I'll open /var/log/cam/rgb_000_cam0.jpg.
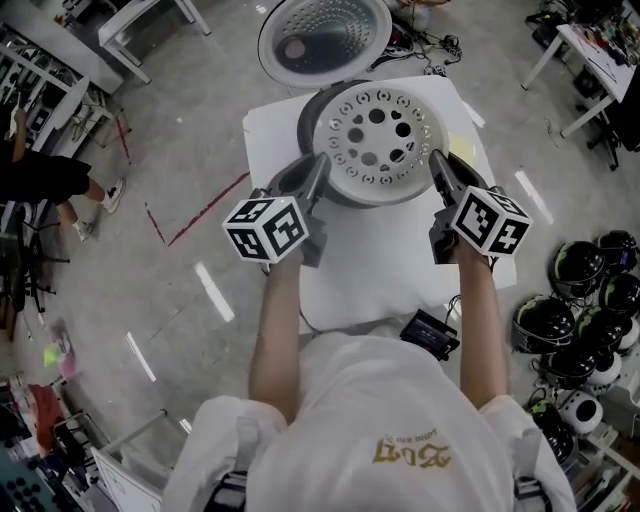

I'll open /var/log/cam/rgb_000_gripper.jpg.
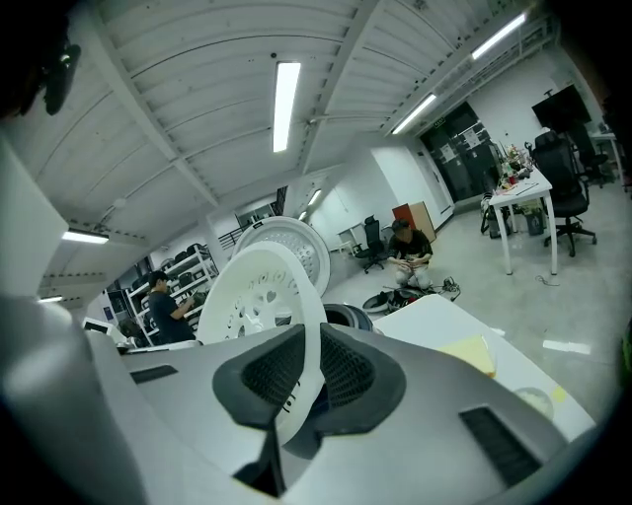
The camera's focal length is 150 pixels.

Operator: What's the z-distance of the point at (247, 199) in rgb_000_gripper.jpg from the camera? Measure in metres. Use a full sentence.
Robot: The point at (247, 199) in rgb_000_gripper.jpg has a depth from the camera of 2.94 m.
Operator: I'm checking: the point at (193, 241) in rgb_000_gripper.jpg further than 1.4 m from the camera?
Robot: yep
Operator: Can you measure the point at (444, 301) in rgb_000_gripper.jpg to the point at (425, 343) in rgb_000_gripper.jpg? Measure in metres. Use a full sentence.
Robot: A string stretched from the point at (444, 301) in rgb_000_gripper.jpg to the point at (425, 343) in rgb_000_gripper.jpg would measure 0.19 m.
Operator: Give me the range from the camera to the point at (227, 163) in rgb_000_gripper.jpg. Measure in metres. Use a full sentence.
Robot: Along the camera's viewing axis, the point at (227, 163) in rgb_000_gripper.jpg is 2.01 m out.
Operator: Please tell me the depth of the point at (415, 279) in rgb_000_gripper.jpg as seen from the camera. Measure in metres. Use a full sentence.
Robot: The point at (415, 279) in rgb_000_gripper.jpg has a depth from the camera of 1.49 m.
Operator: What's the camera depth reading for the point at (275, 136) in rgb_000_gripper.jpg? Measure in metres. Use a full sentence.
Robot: The z-distance from the camera to the point at (275, 136) in rgb_000_gripper.jpg is 1.49 m.
